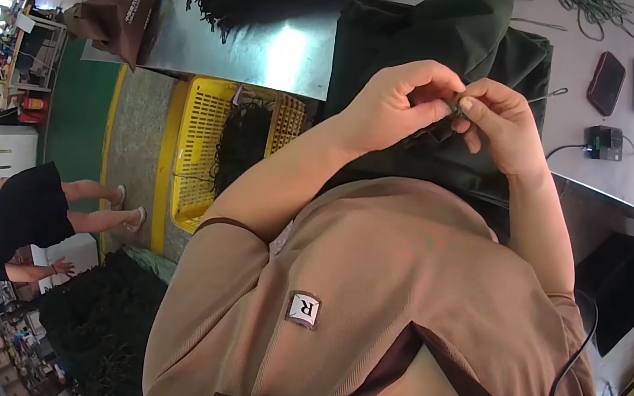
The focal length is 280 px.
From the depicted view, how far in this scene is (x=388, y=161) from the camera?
49.7cm

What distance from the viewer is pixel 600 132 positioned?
330mm

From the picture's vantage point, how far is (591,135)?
0.360m

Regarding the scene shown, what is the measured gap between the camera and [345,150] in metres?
0.287

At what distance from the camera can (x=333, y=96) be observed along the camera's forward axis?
470 millimetres

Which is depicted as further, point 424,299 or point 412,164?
point 412,164

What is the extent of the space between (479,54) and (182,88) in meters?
1.446

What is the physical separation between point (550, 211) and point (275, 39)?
1.925ft

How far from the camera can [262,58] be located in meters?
0.542

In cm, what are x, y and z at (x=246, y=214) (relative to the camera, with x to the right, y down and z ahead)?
(-8.5, 2.0, 33.1)

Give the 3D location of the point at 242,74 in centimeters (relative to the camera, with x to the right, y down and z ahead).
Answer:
(-16.9, -25.9, 55.7)

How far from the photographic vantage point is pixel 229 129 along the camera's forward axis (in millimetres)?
1187

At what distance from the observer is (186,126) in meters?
0.999

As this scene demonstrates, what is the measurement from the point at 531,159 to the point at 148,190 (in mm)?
1732

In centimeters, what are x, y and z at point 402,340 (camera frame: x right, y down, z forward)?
(5.5, 10.1, 17.5)

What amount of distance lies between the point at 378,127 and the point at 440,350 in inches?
8.18

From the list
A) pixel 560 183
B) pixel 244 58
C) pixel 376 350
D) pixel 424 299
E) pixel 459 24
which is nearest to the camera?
pixel 376 350

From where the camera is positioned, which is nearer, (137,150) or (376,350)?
(376,350)

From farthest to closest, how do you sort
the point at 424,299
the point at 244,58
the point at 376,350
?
the point at 244,58 > the point at 424,299 > the point at 376,350

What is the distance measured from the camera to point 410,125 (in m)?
0.262

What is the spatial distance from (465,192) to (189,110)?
98.1cm

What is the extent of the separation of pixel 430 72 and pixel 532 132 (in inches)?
5.12

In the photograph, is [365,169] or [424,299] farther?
[365,169]
